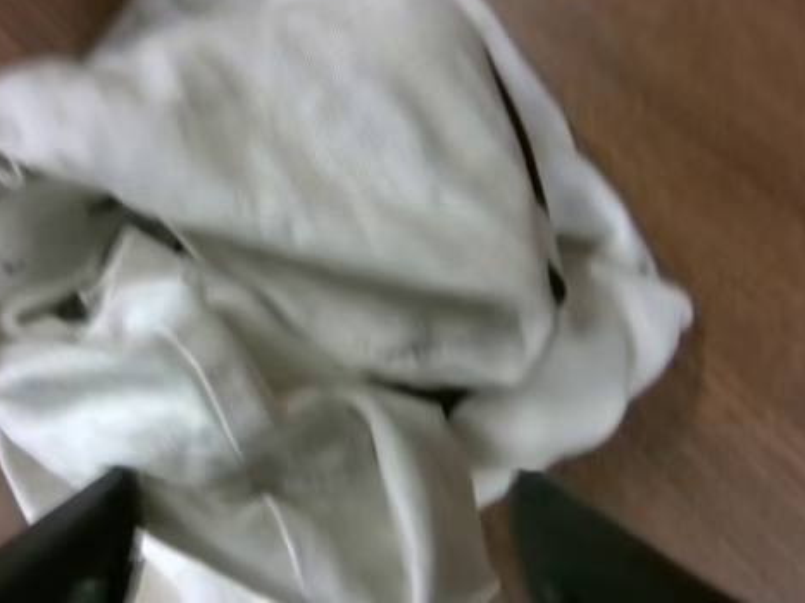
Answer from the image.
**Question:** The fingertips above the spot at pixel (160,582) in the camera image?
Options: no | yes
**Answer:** yes

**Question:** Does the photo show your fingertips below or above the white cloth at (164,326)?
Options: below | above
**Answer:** below

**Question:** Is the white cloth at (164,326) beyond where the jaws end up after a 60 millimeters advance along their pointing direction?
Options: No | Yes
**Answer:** No

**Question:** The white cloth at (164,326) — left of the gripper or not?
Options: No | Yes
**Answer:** Yes

